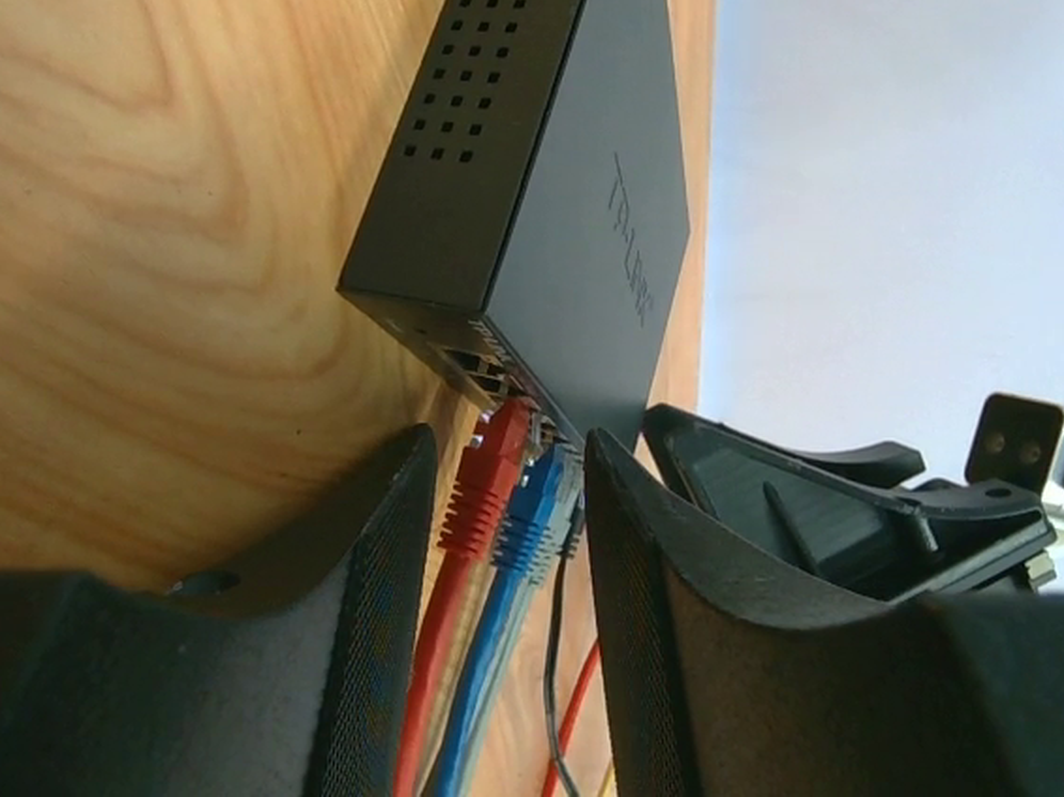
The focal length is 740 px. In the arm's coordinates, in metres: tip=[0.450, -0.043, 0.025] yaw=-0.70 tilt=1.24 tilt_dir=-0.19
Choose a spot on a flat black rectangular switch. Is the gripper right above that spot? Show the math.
Flat black rectangular switch: pixel (555, 177)
Where the gripper would land: (495, 449)
Offset right in the image ~ -0.002 m
Offset up in the image ~ 0.056 m
Image right, in the arm's axes = (cos(yaw), sin(yaw)) = (cos(-0.70), sin(-0.70)) = (0.765, -0.644)
Image up, in the arm's axes = (-sin(yaw), cos(yaw)) = (0.644, 0.765)
Move = offset right * image right + offset up * image up = -0.002 * (0.765, -0.644) + 0.056 * (0.644, 0.765) = (0.035, 0.044) m
Goal = tip + move = (0.450, -0.043) + (0.035, 0.044) = (0.485, 0.001) m
Distance to move = sqrt(0.035**2 + 0.044**2) = 0.056 m
Lined up (within 0.02 m)? 0.056 >= 0.02, so no
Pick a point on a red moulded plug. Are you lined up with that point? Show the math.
Red moulded plug: pixel (493, 468)
Where the gripper would land: (495, 449)
Offset right in the image ~ -0.002 m
Offset up in the image ~ -0.003 m
Image right, in the arm's axes = (cos(yaw), sin(yaw)) = (cos(-0.70), sin(-0.70)) = (0.765, -0.644)
Image up, in the arm's axes = (-sin(yaw), cos(yaw)) = (0.644, 0.765)
Move = offset right * image right + offset up * image up = -0.002 * (0.765, -0.644) + (-0.003) * (0.644, 0.765) = (-0.003, -0.001) m
Goal = tip + move = (0.450, -0.043) + (-0.003, -0.001) = (0.447, -0.044) m
Distance to move = sqrt((-0.003)**2 + (-0.001)**2) = 0.003 m
Lined up (within 0.02 m)? 0.003 < 0.02, so yes
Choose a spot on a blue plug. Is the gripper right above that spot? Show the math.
Blue plug: pixel (536, 512)
Where the gripper would land: (495, 449)
Offset right in the image ~ 0.029 m
Offset up in the image ~ -0.034 m
Image right, in the arm's axes = (cos(yaw), sin(yaw)) = (cos(-0.70), sin(-0.70)) = (0.765, -0.644)
Image up, in the arm's axes = (-sin(yaw), cos(yaw)) = (0.644, 0.765)
Move = offset right * image right + offset up * image up = 0.029 * (0.765, -0.644) + (-0.034) * (0.644, 0.765) = (0.000, -0.045) m
Goal = tip + move = (0.450, -0.043) + (0.000, -0.045) = (0.450, -0.088) m
Distance to move = sqrt(0.000**2 + (-0.045)**2) = 0.045 m
Lined up (within 0.02 m)? 0.045 >= 0.02, so no
